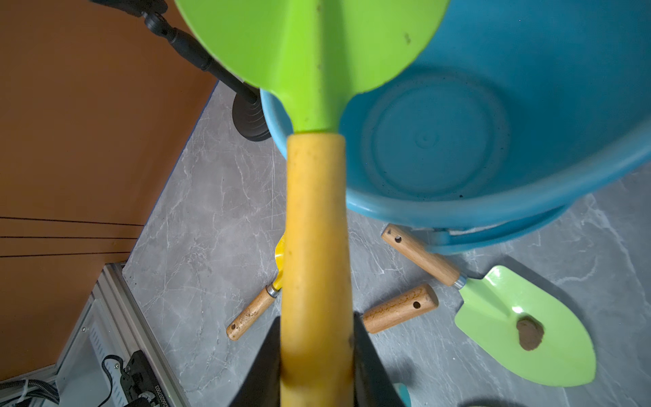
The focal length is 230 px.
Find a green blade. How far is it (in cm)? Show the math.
Position in the image: (500, 297)
Edge pixels: (505, 367), (552, 296)
Span in pixels = sqrt((552 - 505)^2 + (367 - 296)^2) = 85 px
Physical span: about 7.3 cm
Distance = focal length * physical span / span in pixels = 230 * 7.3 / 85 = 19.8 cm
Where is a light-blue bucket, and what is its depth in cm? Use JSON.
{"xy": [512, 120], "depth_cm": 21.8}
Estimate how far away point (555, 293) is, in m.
0.205
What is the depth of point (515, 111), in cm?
21.4
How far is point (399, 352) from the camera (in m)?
0.249
